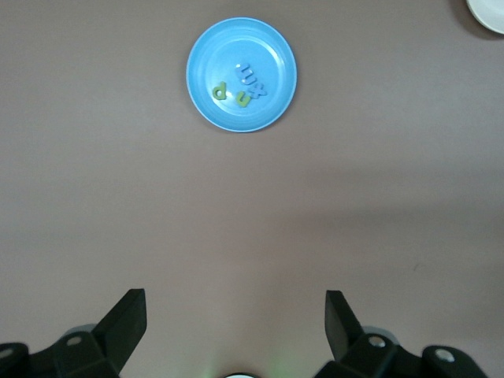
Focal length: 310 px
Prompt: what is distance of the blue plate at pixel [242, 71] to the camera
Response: Estimated at 566 mm.

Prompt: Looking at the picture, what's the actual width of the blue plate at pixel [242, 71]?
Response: Something like 199 mm.

